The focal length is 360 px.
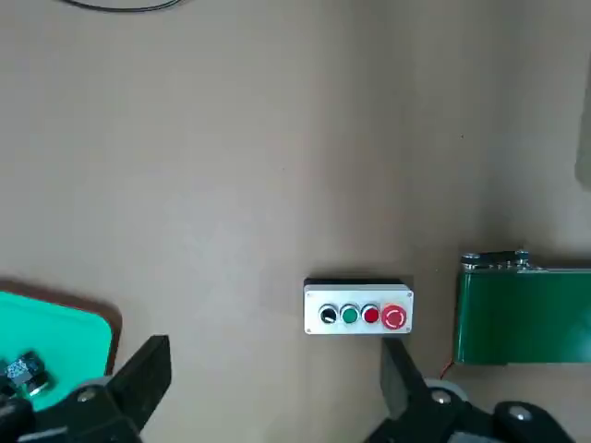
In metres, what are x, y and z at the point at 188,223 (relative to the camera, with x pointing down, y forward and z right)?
(-0.005, 0.605, -0.183)

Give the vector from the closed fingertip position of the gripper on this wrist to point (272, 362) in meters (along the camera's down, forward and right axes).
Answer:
(0.194, 0.488, -0.035)

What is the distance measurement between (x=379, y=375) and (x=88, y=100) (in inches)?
26.87

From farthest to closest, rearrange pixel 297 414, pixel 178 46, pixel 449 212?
1. pixel 297 414
2. pixel 449 212
3. pixel 178 46

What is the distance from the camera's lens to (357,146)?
1.930 ft

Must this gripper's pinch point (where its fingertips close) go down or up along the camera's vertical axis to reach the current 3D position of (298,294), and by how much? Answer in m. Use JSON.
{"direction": "down", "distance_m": 0.068}

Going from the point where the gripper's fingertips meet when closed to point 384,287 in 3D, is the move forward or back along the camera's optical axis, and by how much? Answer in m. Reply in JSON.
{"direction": "forward", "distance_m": 0.418}

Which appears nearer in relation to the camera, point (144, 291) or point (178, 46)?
point (178, 46)

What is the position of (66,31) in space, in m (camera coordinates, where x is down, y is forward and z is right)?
(-0.306, 0.557, -0.361)

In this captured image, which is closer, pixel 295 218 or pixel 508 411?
pixel 508 411

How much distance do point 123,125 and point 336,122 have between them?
1.138 ft

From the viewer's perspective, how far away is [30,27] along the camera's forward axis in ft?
1.822

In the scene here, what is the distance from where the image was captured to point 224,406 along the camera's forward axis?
655mm

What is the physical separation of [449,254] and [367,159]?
0.714ft

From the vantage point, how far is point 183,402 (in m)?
0.654

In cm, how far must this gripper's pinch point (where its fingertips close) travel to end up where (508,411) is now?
9.1

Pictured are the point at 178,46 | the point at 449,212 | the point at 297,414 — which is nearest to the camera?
the point at 178,46

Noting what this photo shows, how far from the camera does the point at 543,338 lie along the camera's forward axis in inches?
22.66

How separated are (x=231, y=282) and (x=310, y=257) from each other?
144 millimetres

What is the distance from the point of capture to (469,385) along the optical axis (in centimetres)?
65.5

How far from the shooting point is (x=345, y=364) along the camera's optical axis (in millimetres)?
646

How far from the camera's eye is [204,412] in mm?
657

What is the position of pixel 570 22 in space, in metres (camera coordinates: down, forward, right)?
(-0.323, 0.564, 0.432)

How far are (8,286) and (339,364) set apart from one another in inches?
23.43

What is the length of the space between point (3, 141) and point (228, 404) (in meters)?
0.590

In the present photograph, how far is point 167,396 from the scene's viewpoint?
652mm
